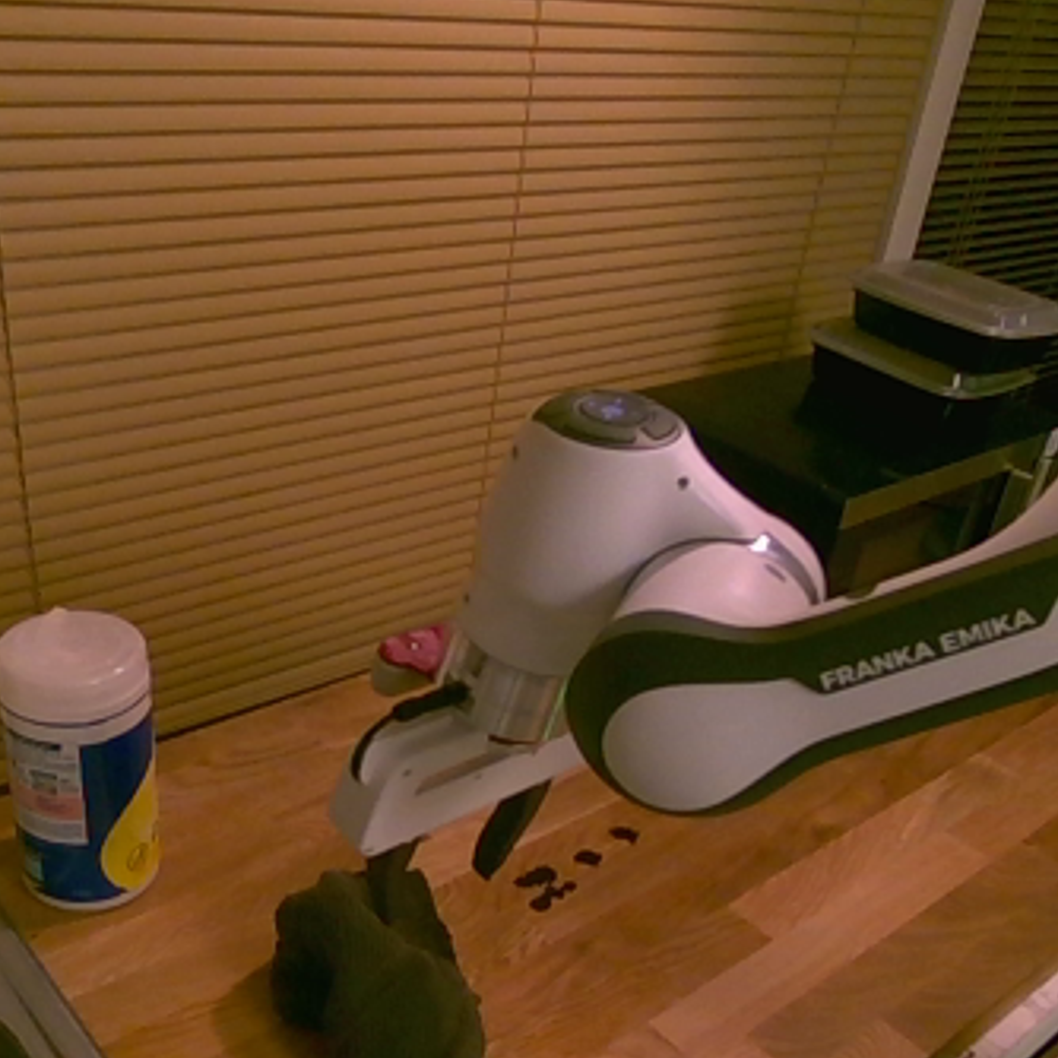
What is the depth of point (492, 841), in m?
0.827
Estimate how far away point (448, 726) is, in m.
0.679
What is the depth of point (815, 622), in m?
0.518
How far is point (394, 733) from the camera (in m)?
0.659
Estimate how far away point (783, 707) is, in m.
0.523
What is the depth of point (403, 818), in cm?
69.4
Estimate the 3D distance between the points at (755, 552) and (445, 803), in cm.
22.3
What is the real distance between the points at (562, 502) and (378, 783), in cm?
17.9
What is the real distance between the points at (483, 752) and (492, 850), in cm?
14.1
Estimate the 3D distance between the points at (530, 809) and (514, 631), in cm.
19.5
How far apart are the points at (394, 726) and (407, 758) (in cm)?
1.8
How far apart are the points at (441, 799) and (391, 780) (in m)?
0.055
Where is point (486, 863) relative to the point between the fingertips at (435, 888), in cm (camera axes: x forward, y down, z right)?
1.8, -1.4, 3.4
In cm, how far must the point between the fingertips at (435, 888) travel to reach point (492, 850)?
4.5
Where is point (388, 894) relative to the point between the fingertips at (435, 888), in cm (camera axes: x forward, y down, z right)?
-5.0, -0.3, -2.9
